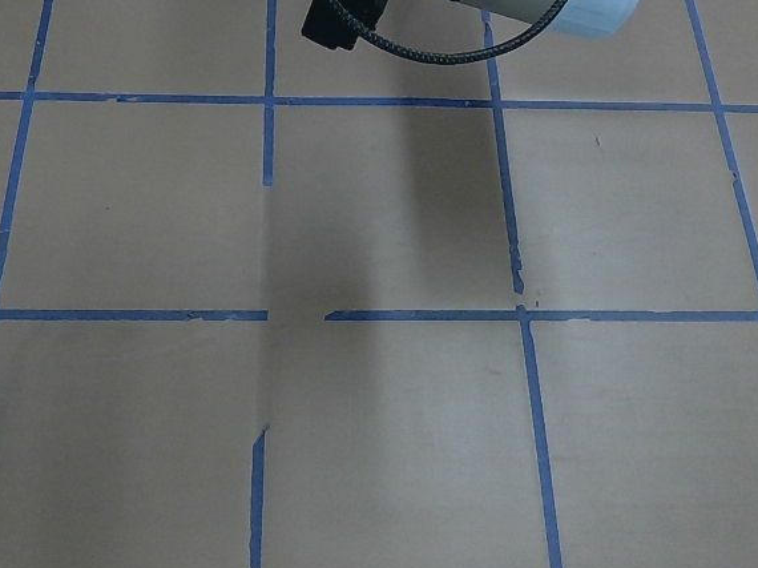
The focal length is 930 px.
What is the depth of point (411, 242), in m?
0.898
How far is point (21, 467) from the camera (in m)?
0.774
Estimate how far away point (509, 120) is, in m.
0.975
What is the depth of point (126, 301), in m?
0.855
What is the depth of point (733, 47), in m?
1.033
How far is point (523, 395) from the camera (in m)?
0.827
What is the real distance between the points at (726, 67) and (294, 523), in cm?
67.1
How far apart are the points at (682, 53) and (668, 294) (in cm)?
30.1
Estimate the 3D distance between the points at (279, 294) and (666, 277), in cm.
37.2
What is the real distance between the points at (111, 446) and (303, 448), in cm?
16.4
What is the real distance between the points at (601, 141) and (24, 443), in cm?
62.4
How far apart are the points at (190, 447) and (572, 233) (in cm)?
41.3
